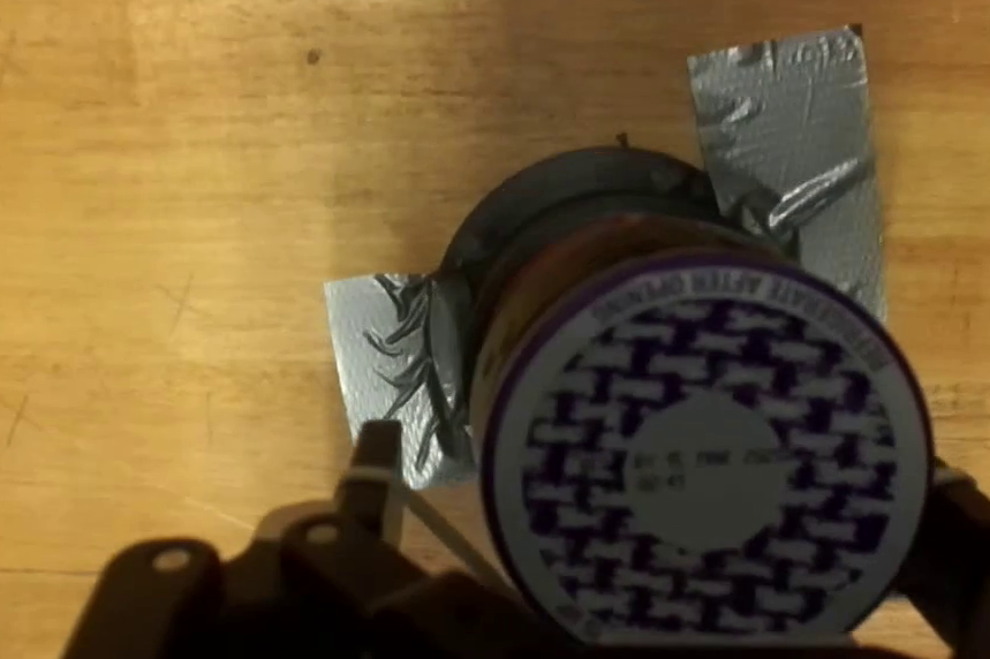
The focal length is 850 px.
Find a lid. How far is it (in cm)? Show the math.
Location: (709, 432)
Edge pixels: (482, 446), (930, 446)
Span in pixels = 930 - 482 = 448 px
Physical span ≈ 6.4 cm
Distance = focal length · physical span / span in pixels = 850 · 6.4 / 448 = 12.1 cm
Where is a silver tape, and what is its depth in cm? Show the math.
Location: (780, 98)
Edge pixels: (717, 193), (874, 171)
Span in pixels = √((874 - 717)² + (193 - 171)²) = 159 px
Physical span ≈ 4.5 cm
Distance = focal length · physical span / span in pixels = 850 · 4.5 / 159 = 24.1 cm
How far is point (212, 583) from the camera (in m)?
0.105
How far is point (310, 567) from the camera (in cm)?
10.7
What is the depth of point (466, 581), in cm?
9.7
